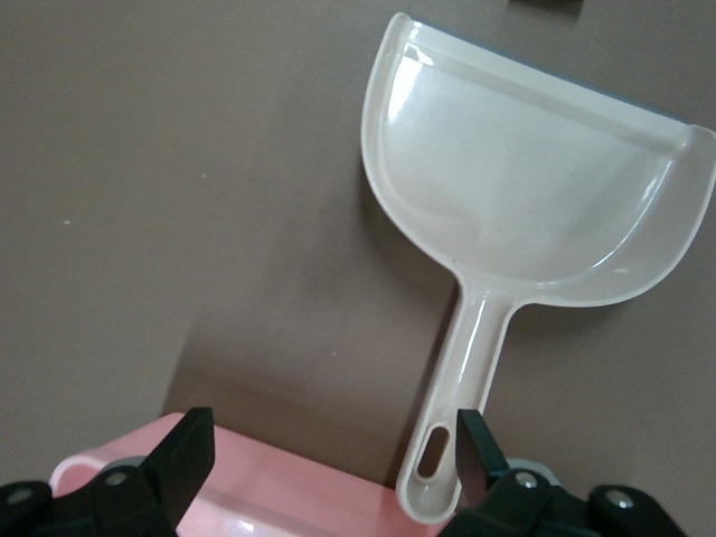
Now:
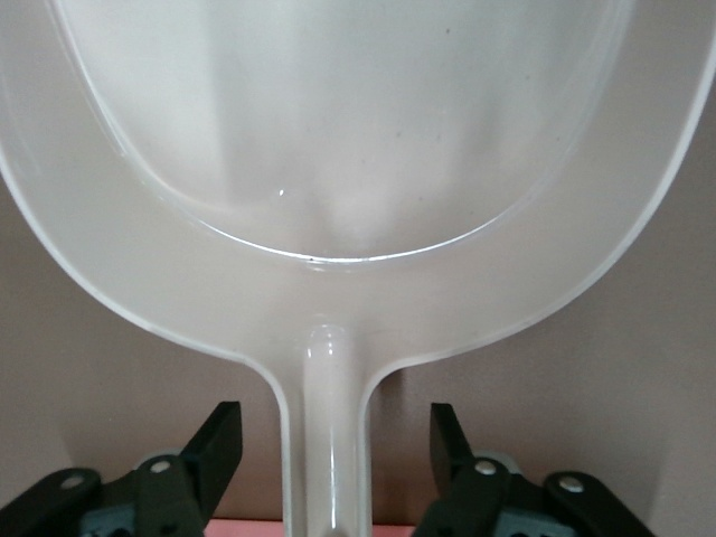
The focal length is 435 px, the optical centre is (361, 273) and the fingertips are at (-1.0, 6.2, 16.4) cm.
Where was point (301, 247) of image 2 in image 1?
[451, 250]
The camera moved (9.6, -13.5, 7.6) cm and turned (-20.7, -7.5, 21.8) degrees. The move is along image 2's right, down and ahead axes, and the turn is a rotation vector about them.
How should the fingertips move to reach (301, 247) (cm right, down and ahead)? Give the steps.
Match in image 1: (451, 250)
Lens distortion: small
Corrected for the turn = (451, 250) rotated by (20.7, 7.5, -21.8) degrees = (475, 31)
Disparity in y = 31 - 247 = -216 px
Pixels from centre = 31 - 273 = -242 px
Depth = (focal length × move down - pixels from centre × move ahead) / disparity = (435 × (-13.5) - (-242) × 7.6) / (-216) = (-5872.5 - (-1839.2)) / (-216) = -4033.3 / (-216) = 18.7 cm
Right of the camera = (x - centre x) × depth / focal length = (301 - 361) × 18.7 / 435 = -2.6 cm
Down from the camera = (y - centre y) × depth / focal length = (247 - 273) × 18.7 / 435 = -1.1 cm
Offset = (right, down, depth) - fingertips = (-2.6, -1.1, 18.7) - (-1.0, 6.2, 16.4) = (-1.6, -7.3, 2.3) cm
Between the fingers? no
